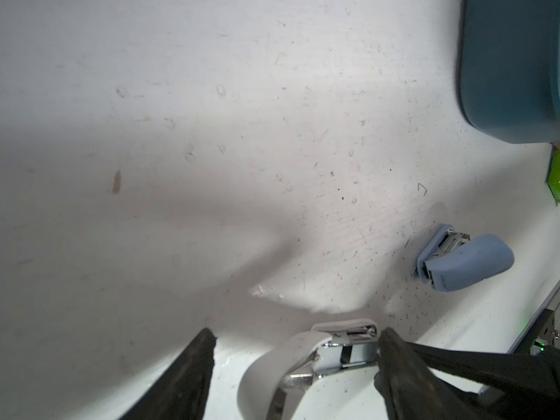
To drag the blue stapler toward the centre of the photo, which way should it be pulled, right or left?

left

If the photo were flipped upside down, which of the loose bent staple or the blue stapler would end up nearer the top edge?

the blue stapler

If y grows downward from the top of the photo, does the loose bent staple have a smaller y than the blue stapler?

yes

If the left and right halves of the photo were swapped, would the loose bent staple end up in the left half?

yes

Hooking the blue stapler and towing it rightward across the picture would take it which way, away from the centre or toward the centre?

away from the centre

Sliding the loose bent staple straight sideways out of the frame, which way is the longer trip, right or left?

left

